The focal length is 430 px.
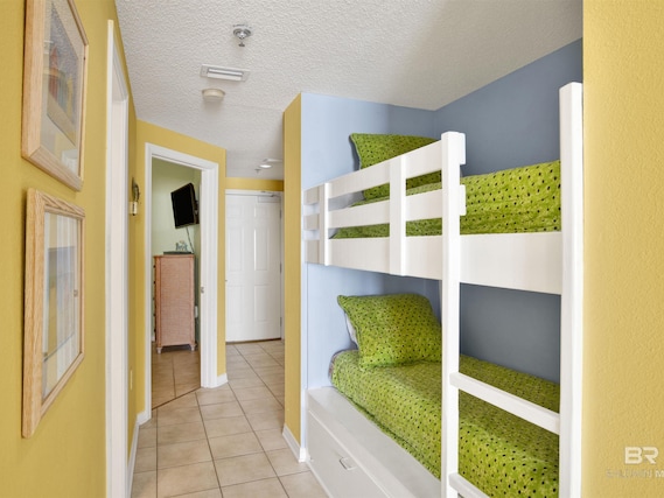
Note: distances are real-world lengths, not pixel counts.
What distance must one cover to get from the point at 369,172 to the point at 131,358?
2.10 m

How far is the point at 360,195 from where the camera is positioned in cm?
279

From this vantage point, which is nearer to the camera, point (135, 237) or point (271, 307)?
point (135, 237)

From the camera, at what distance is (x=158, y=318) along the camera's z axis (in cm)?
539

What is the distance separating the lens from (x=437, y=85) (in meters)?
2.64

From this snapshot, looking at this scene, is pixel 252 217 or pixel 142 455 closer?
pixel 142 455

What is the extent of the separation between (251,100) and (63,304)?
222 cm

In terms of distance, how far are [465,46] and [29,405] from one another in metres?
2.22

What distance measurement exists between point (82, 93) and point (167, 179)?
5.35 m

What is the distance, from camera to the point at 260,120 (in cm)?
327

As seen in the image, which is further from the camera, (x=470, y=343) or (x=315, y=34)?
(x=470, y=343)

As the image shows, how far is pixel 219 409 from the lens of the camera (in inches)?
141

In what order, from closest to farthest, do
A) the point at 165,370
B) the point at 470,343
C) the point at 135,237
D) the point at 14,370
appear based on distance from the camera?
the point at 14,370 → the point at 470,343 → the point at 135,237 → the point at 165,370

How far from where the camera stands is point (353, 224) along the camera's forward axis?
2116 millimetres

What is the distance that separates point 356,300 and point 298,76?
1364 millimetres

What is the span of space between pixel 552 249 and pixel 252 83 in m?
2.05

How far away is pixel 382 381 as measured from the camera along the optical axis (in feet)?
7.00

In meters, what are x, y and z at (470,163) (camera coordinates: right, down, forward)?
(0.89, -0.54, 2.78)

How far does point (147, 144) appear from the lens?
336 centimetres

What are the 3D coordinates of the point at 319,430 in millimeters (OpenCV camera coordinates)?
(-72, 1024, 2443)

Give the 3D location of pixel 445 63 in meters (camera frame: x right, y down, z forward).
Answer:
(0.61, -0.99, 2.33)

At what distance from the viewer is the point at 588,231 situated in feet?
3.12

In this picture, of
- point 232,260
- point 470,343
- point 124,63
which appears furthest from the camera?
point 232,260
